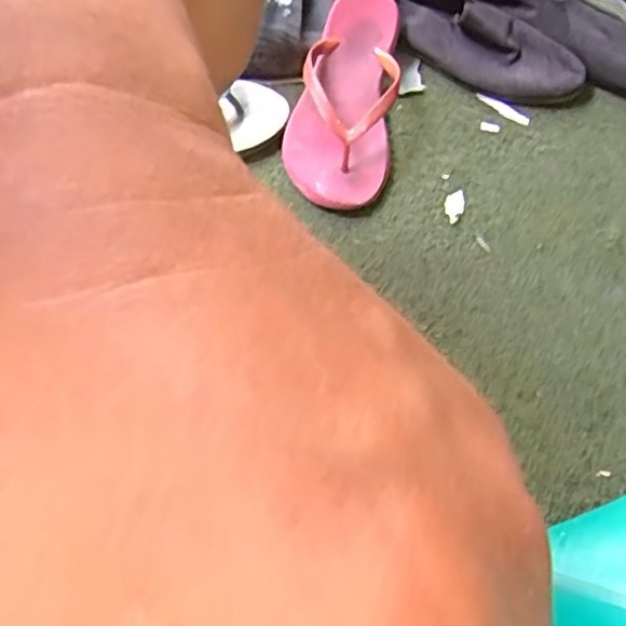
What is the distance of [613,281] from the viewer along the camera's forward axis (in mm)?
561

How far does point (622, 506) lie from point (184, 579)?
1.431ft

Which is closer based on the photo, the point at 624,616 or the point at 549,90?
the point at 624,616

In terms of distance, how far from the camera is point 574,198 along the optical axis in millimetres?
608

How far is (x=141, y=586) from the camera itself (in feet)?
0.233

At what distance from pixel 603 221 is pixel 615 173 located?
61 mm

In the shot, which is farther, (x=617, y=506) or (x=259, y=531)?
(x=617, y=506)

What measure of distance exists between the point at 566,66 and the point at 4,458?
70.3 centimetres

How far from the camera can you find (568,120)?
0.648 meters

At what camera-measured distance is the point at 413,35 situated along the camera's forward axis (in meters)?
0.691

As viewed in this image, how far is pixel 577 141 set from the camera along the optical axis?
0.633 m

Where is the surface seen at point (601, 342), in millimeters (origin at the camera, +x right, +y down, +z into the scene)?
(231, 23, 534)

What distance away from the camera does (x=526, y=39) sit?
2.209 feet

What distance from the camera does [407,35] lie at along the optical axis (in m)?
0.698

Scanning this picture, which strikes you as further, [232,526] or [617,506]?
[617,506]

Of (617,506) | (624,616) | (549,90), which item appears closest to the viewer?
(624,616)

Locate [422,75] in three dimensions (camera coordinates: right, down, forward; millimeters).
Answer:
(114, -248, 696)

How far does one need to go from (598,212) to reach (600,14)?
10.44 inches

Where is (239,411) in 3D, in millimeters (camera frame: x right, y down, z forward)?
(-8, 11, 75)

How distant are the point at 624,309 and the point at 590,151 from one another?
17.0 cm

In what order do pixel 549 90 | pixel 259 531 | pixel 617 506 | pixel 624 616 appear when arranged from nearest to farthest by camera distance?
pixel 259 531
pixel 624 616
pixel 617 506
pixel 549 90

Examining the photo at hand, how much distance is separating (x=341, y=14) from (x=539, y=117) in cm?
22.5

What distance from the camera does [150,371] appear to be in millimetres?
76
